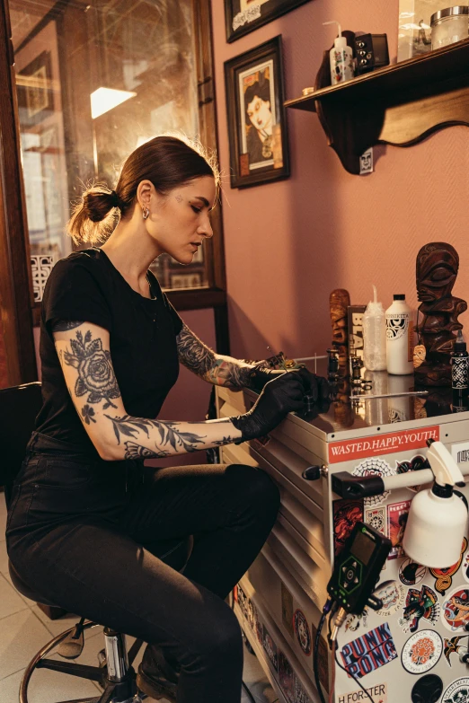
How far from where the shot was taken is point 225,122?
2.54 meters

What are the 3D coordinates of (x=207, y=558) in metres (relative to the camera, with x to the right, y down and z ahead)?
(-0.06, 0.49, 1.41)

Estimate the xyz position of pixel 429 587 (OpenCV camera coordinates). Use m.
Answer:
(0.39, 0.48, 1.22)

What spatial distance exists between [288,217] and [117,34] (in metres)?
1.15

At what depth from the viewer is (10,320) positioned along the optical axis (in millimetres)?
2369

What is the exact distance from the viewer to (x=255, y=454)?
1.60 metres

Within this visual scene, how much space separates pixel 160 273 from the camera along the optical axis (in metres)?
2.73

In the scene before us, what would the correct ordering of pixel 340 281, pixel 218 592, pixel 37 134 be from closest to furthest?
pixel 218 592 < pixel 340 281 < pixel 37 134

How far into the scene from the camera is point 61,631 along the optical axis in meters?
1.93

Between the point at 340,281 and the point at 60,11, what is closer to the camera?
the point at 340,281

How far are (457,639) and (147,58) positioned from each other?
2481 millimetres

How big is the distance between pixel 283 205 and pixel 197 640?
1.61 meters

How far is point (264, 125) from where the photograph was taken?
2.29m

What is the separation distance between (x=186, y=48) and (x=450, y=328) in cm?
192

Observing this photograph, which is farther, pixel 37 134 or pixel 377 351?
pixel 37 134

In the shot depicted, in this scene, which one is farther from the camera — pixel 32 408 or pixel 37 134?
pixel 37 134

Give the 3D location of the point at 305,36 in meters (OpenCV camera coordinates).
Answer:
(0.24, -1.06, 2.04)

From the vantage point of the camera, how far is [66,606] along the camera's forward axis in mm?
1181

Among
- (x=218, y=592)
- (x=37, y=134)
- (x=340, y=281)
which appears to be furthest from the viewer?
(x=37, y=134)

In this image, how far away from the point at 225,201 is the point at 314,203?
61 cm

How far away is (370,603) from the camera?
109cm

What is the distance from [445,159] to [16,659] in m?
1.89

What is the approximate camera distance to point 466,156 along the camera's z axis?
1565mm
